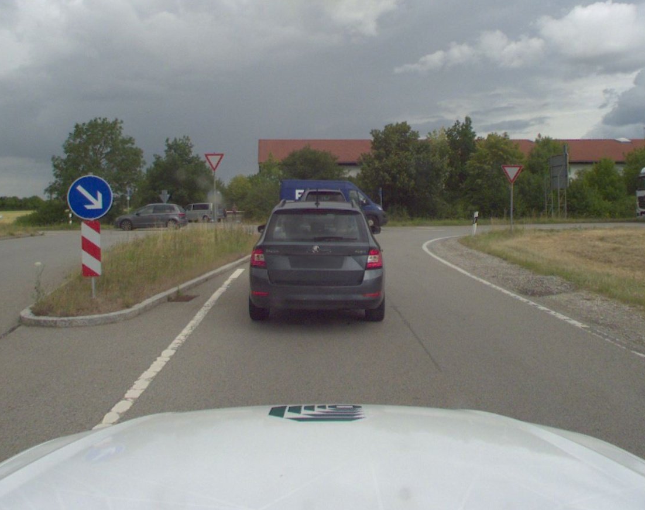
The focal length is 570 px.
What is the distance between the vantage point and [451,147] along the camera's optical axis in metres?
53.5

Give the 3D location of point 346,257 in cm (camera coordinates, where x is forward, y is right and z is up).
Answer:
(632, 25, -1)

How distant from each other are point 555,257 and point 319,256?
10069 mm

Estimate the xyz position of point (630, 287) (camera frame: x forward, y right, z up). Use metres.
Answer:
(9.77, 5.14, -0.49)

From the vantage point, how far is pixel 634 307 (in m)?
7.91

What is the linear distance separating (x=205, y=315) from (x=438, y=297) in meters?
3.54

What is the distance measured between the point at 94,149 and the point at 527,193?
35400 mm

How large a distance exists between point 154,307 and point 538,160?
162 feet

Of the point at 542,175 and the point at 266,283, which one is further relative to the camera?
the point at 542,175

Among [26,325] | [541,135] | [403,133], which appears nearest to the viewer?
[26,325]

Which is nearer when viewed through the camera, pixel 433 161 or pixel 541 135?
pixel 433 161

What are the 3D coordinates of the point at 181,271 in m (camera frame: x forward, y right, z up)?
(10.15, -2.53, -0.26)

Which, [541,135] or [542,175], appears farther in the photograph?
[541,135]

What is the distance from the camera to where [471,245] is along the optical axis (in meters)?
17.8

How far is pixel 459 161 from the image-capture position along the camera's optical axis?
176 ft

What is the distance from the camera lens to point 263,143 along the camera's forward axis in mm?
71164

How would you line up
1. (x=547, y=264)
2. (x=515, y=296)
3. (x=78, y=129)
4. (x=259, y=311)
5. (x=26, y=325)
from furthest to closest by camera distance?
(x=78, y=129), (x=547, y=264), (x=515, y=296), (x=26, y=325), (x=259, y=311)

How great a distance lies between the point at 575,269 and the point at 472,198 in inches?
1460

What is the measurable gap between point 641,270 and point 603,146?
68.3 metres

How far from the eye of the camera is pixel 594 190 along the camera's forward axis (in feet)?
155

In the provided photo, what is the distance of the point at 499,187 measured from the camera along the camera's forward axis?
4648 cm

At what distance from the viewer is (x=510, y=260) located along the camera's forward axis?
13772 mm

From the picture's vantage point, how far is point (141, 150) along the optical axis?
151 ft
